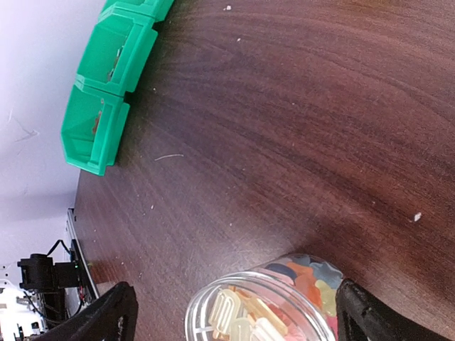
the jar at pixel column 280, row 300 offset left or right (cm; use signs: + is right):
1.8
